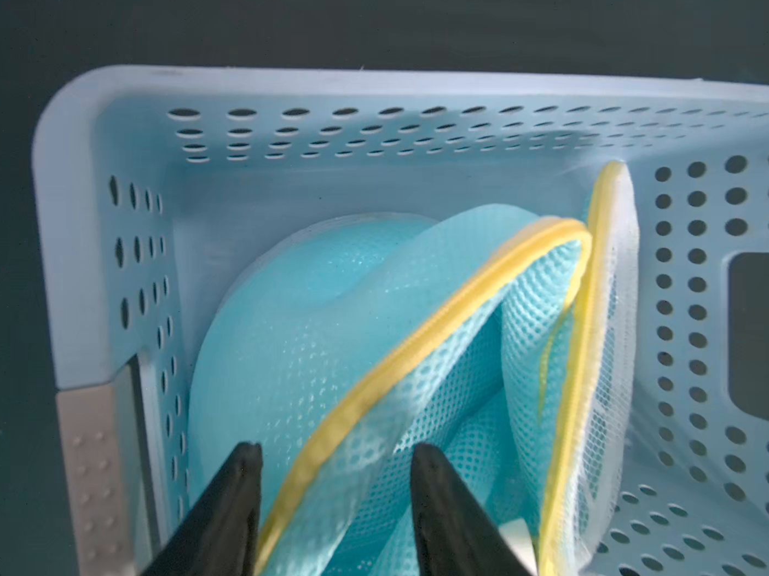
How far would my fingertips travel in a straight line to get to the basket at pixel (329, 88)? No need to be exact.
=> 9 centimeters
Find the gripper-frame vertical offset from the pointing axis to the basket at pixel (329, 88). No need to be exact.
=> up by 8 centimeters
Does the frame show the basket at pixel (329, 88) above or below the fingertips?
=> above
